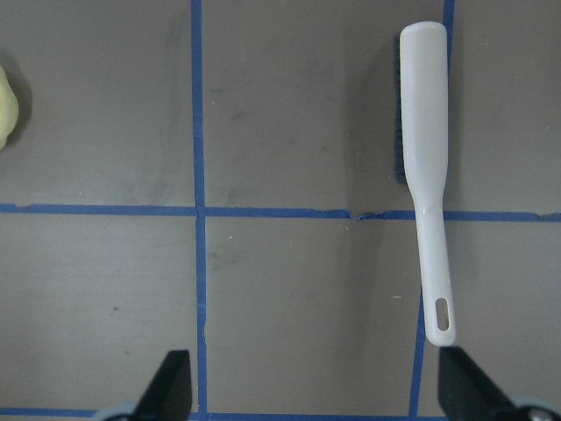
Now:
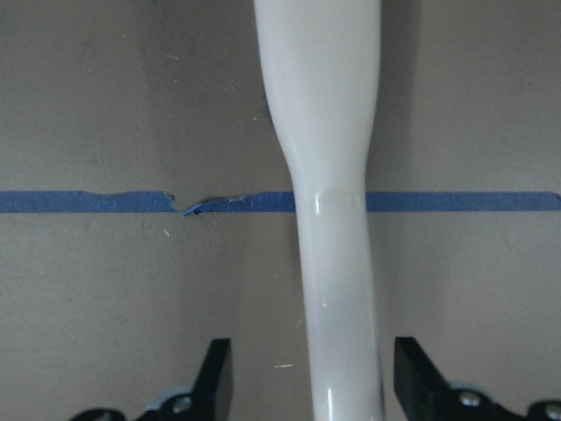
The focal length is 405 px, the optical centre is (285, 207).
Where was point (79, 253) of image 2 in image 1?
[307, 237]
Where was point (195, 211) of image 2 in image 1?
[360, 218]
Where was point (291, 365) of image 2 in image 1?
[399, 296]
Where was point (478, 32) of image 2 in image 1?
[490, 139]
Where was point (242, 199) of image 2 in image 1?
[381, 213]
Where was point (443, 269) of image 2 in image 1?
[477, 250]
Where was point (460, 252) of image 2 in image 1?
[486, 241]
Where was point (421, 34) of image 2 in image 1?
[463, 141]
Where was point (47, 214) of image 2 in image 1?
[296, 218]
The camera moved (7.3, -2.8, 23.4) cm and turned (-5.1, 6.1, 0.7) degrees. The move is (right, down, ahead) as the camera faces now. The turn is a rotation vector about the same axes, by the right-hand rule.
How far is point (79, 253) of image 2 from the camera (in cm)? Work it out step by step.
Same point in image 1: (307, 237)
Lens distortion: small
Without the rotation = (307, 237) rotated by (5.1, -6.1, -0.7) degrees = (264, 201)
Parallax in x = 264 - 79 = 185 px
Pixels from centre = 264 - 285 = -21 px
Depth = (focal length * move right - pixels from centre * move ahead) / parallax = (405 * 7.3 - (-21) * 23.4) / 185 = (2956.5 - (-491.4)) / 185 = 3447.9 / 185 = 18.6 cm
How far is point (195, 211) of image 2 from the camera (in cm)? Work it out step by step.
Same point in image 1: (360, 218)
Lens distortion: small
Without the rotation = (360, 218) rotated by (5.1, -6.1, -0.7) degrees = (316, 181)
Parallax in x = 316 - 195 = 121 px
Pixels from centre = 316 - 285 = 31 px
Depth = (focal length * move right - pixels from centre * move ahead) / parallax = (405 * 7.3 - 31 * 23.4) / 121 = (2956.5 - 725.4) / 121 = 2231.1 / 121 = 18.4 cm
